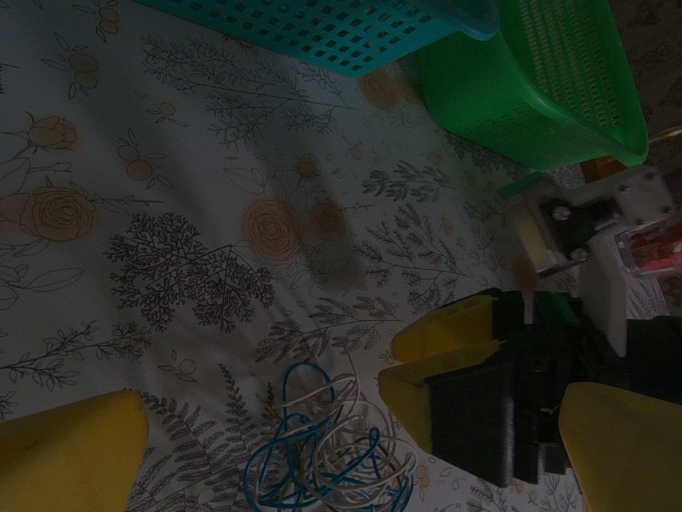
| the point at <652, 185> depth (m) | 0.149 |
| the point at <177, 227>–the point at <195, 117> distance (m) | 0.069 |
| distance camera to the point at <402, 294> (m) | 0.293 |
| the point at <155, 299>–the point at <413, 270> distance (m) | 0.179 |
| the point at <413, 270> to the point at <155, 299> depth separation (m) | 0.109 |
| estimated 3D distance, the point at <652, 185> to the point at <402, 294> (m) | 0.169 |
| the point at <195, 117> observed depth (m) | 0.238 |
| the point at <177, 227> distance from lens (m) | 0.214 |
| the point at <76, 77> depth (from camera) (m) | 0.205 |
